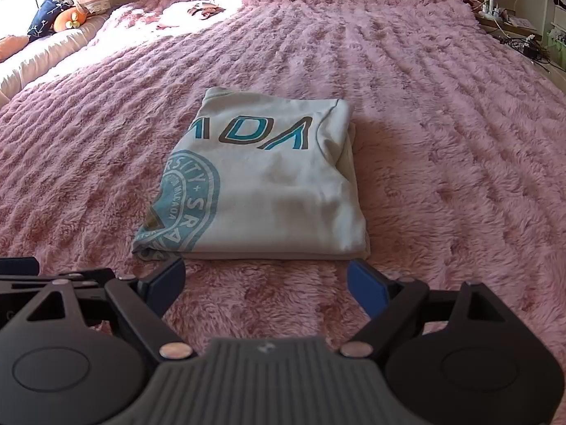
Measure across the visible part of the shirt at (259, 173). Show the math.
Actual size ≈ 23.5 cm
Endpoints: (162, 173), (355, 174)
Size in the image = √((355 - 162)² + (174 - 173)²) = 193 px
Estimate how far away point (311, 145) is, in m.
0.353
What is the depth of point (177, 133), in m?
0.492
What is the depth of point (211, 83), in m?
0.621
